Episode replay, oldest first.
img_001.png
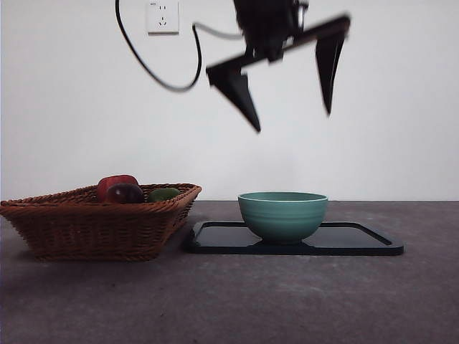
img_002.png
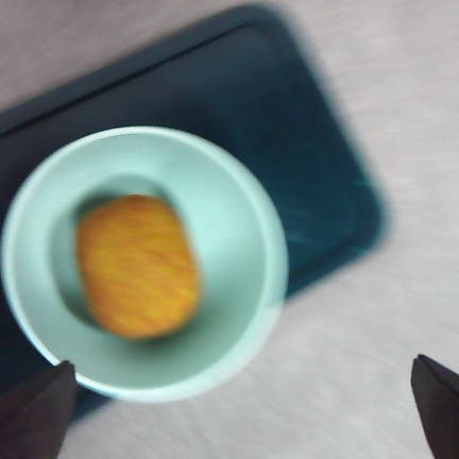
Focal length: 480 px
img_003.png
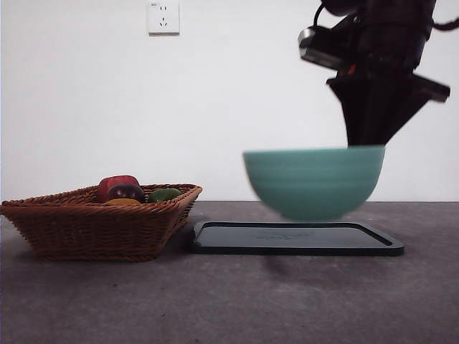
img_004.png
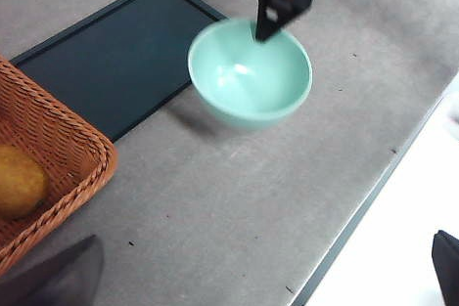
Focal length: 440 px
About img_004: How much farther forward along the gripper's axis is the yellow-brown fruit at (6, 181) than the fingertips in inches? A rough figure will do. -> 10
